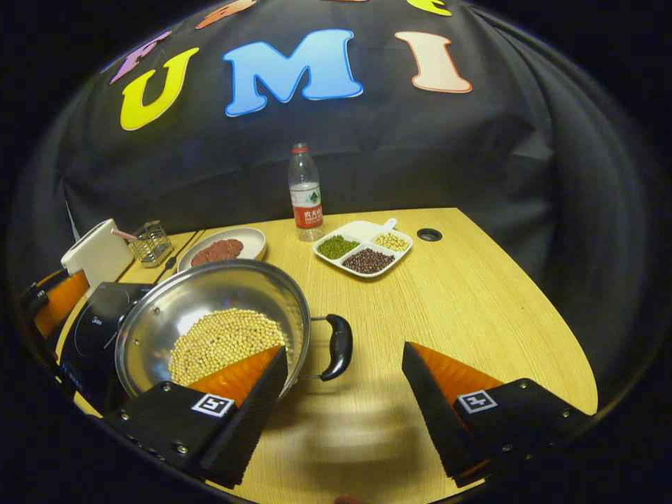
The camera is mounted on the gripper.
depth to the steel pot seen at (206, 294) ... 297 mm.
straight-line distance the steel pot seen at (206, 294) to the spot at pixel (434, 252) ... 405 mm.
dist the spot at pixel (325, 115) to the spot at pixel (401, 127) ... 190 mm.
